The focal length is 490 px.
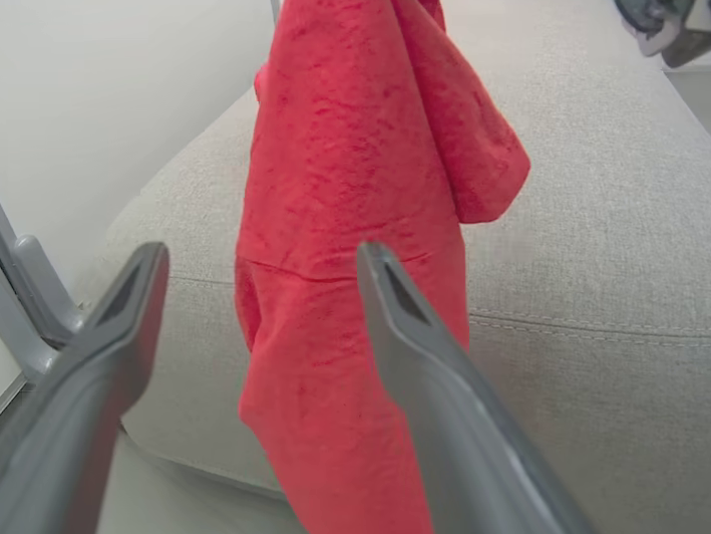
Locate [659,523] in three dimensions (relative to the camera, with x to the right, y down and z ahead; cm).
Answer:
(18.5, 15.7, 33.8)

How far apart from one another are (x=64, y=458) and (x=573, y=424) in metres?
0.308

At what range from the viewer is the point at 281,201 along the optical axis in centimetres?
17.6

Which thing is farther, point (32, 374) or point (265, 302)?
point (32, 374)

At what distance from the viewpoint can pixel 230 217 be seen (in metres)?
0.397

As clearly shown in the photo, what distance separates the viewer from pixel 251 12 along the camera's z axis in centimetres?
125.6

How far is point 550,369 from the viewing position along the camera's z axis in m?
0.310

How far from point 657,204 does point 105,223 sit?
0.765 meters

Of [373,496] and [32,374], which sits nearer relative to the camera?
[373,496]

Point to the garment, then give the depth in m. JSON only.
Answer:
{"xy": [366, 126], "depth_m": 0.161}

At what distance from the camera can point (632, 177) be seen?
377 millimetres

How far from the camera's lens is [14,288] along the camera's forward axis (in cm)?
63.0

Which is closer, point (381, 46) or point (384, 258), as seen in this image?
point (384, 258)

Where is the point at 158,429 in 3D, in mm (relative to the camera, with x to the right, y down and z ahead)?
(-185, 154, 455)

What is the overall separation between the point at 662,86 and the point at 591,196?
0.264 metres

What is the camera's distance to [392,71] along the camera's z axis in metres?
0.159

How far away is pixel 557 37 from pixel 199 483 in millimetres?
723

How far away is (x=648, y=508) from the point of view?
0.331 meters
